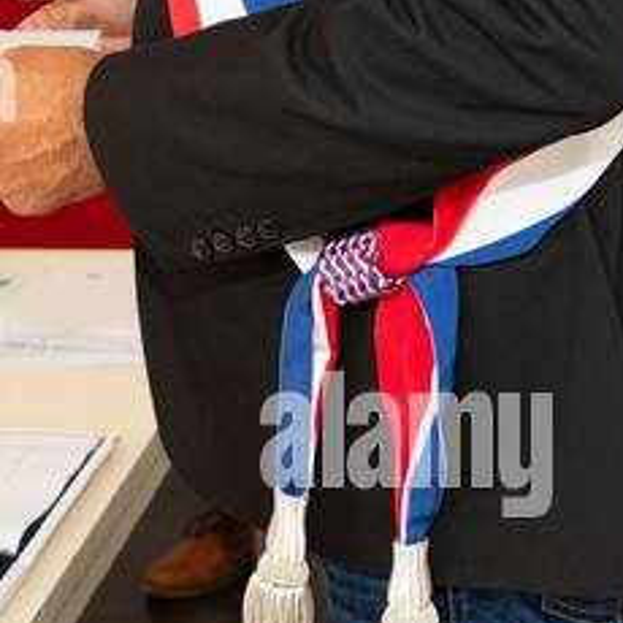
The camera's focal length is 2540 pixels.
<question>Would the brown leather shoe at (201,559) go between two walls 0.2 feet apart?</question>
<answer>no</answer>
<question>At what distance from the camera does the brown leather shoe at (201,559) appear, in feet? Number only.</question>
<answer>11</answer>
